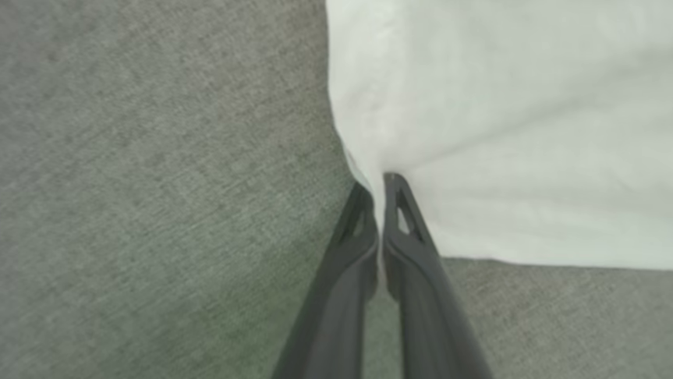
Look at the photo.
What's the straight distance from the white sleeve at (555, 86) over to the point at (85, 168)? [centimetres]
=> 12.0
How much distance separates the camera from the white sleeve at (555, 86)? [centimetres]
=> 9.2
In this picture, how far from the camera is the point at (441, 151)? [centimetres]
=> 9.7
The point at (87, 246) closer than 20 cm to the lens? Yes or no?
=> yes
